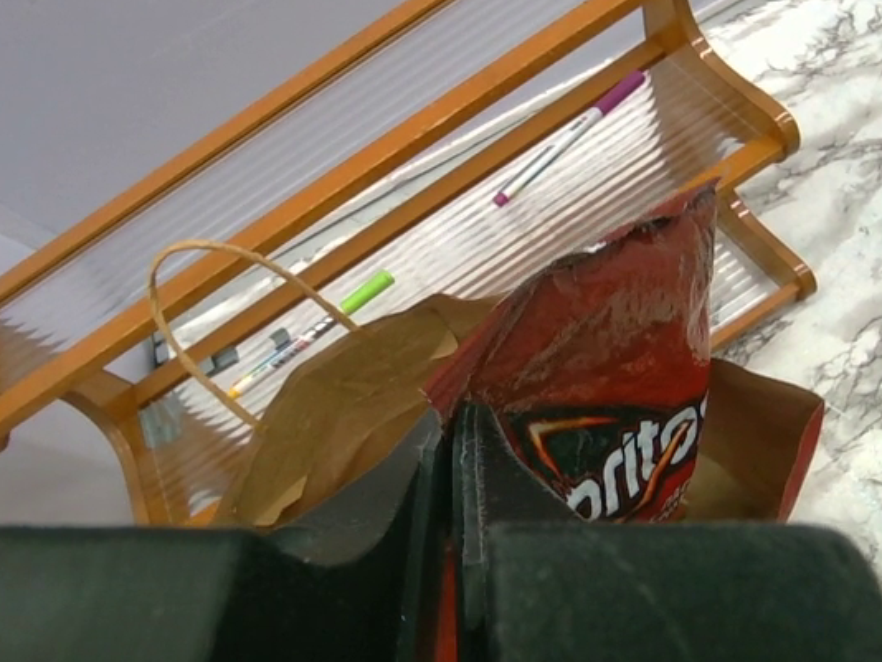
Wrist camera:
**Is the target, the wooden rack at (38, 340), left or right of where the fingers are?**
Left

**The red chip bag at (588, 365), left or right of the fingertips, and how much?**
0.032 m to the right

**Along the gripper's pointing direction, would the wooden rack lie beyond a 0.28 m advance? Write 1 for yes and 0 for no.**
0

